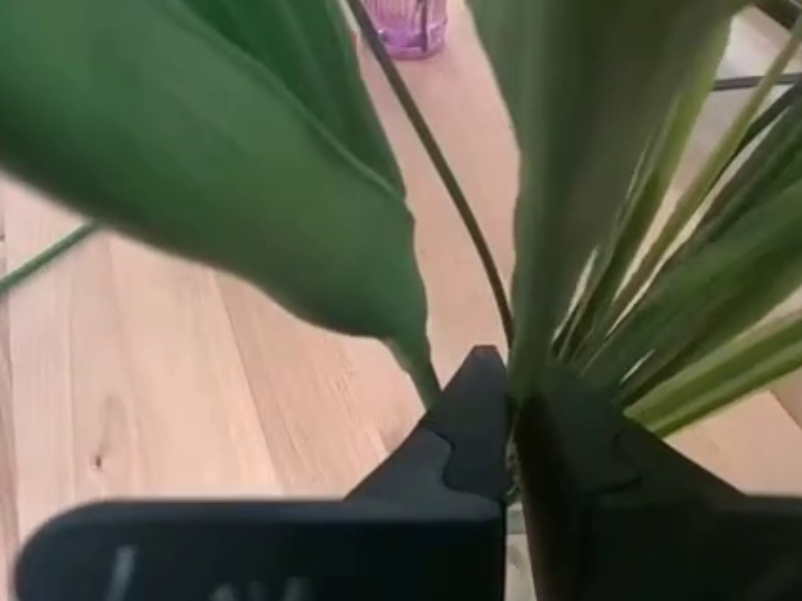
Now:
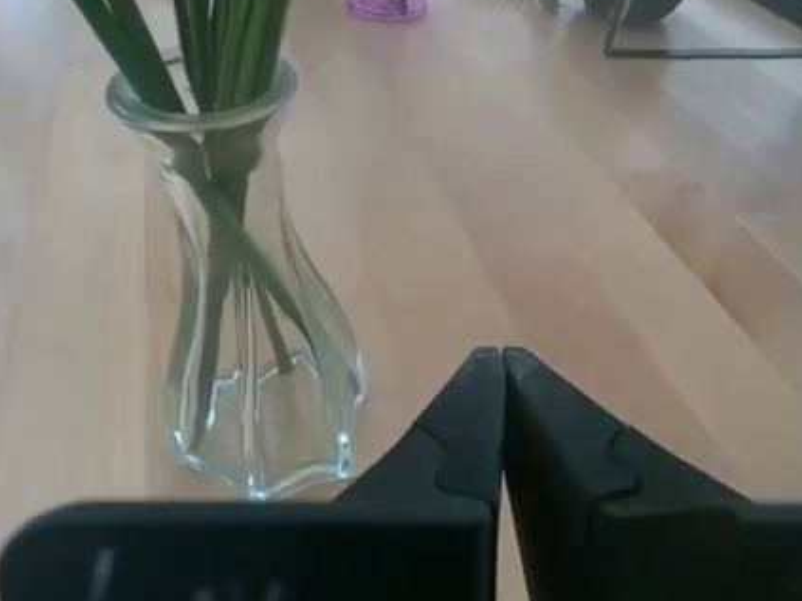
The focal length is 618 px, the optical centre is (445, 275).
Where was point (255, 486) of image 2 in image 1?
out of view
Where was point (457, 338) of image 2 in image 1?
hidden
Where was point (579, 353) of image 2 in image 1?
hidden
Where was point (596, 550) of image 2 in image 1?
on the gripper
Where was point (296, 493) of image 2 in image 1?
out of view
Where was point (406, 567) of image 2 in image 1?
on the gripper
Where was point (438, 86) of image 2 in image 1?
[479, 147]
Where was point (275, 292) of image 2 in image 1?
hidden
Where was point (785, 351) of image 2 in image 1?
out of view
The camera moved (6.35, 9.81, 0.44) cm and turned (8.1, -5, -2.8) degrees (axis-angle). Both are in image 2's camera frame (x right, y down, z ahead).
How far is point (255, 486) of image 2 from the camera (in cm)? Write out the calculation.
Match in image 1: out of view, so can't triangulate
Depth ~ 19.0 cm
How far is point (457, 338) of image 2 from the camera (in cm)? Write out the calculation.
Match in image 1: hidden, so can't triangulate
Depth ~ 24.3 cm
